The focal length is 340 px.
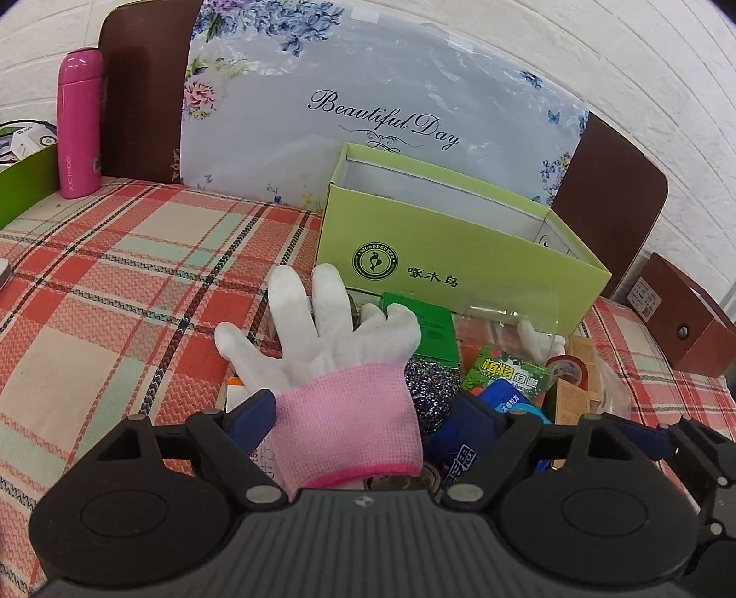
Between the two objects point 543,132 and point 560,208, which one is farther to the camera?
point 560,208

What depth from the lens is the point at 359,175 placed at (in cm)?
37.1

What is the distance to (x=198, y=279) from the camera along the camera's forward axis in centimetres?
25.2

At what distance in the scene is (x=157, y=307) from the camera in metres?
0.220

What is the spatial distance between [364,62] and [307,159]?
5.22 inches

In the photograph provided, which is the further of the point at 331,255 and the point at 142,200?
the point at 142,200

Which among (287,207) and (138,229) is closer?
(138,229)

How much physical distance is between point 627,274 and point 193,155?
2.259 feet

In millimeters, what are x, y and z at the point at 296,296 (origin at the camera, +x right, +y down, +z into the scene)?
(-40, -9, 201)

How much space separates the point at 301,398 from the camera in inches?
5.79

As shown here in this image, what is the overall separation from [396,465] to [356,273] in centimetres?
17.3

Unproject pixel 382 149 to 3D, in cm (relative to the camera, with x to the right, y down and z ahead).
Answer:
(2.1, -18.4, 35.9)

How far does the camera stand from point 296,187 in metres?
0.391

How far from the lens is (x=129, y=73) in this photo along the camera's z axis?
0.276 m

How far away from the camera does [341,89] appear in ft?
1.029

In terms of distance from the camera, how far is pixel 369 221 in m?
0.246

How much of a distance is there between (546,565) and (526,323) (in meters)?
0.295

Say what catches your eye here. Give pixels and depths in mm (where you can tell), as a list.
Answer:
- open lime-green box (459, 249): 258 mm
- brown box (680, 318)
- pink cuff (340, 368)
